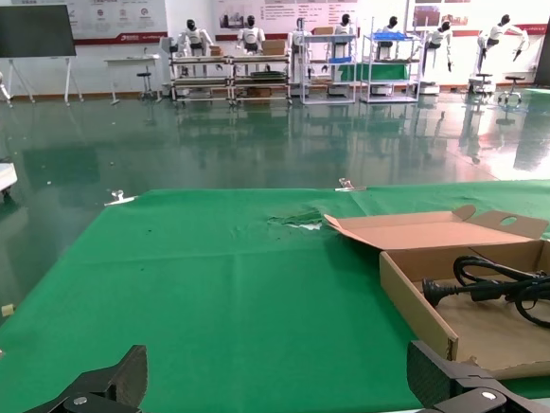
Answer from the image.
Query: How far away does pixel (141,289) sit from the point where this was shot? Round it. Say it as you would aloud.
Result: Fifty-three centimetres.
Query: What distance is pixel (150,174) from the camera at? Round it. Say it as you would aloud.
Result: Two hundred eighty-eight centimetres.
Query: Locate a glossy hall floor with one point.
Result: (249,152)
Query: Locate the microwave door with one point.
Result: Microwave door not visible.
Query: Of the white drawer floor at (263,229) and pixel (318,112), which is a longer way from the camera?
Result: No white drawer floor in this image.
